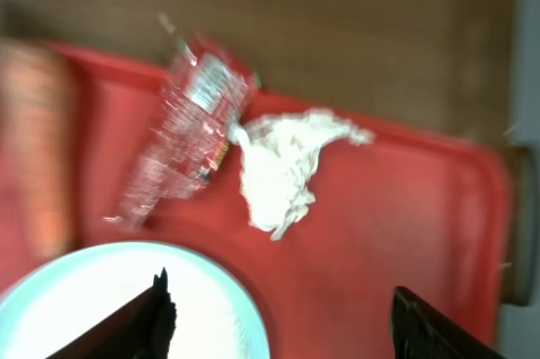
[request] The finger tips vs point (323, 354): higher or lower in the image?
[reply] Higher
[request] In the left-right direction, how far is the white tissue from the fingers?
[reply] Right 0.1 cm
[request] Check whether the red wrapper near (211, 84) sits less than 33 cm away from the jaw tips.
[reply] Yes
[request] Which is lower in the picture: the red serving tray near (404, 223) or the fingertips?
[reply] The fingertips
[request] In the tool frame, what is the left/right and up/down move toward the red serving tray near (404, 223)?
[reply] Right 10.7 cm, down 9.0 cm
